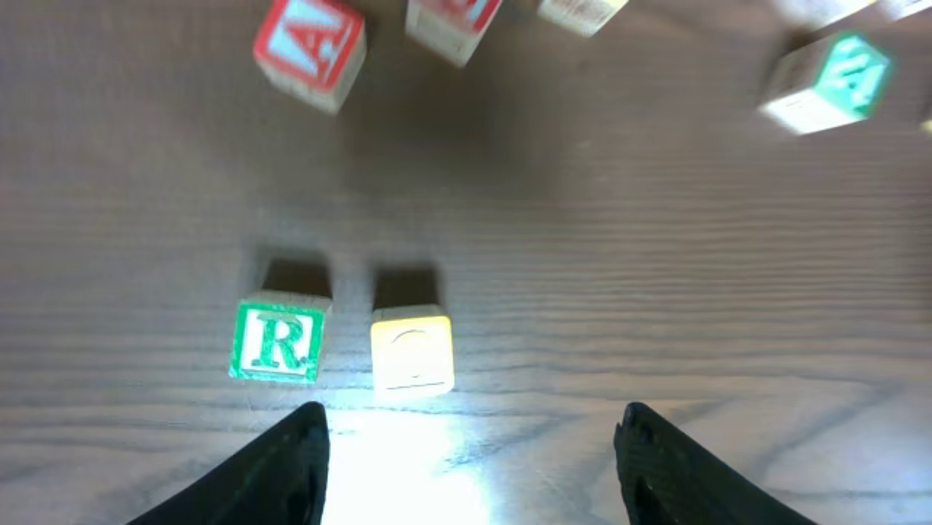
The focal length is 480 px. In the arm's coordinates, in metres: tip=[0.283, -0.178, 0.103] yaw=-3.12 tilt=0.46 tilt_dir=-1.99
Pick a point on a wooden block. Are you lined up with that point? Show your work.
Wooden block: at (412, 330)
Going straight down, the gripper lands at: (419, 343)
Error right in the image ~ -0.003 m
Error up in the image ~ 0.005 m
Image right, in the arm's axes = (cos(yaw), sin(yaw)) = (cos(-3.12), sin(-3.12)) = (-1.000, -0.022)
Image up, in the arm's axes = (-sin(yaw), cos(yaw)) = (0.022, -1.000)
Move = error right * image right + error up * image up = -0.003 * (-1.000, -0.022) + 0.005 * (0.022, -1.000) = (0.003, -0.005) m
Target = tip + move = (0.283, -0.178) + (0.003, -0.005) = (0.286, -0.183) m
Length of the move = sqrt(0.003**2 + (-0.005)**2) = 0.006 m
Lined up (within 0.02 m)? 0.006 < 0.02, so yes
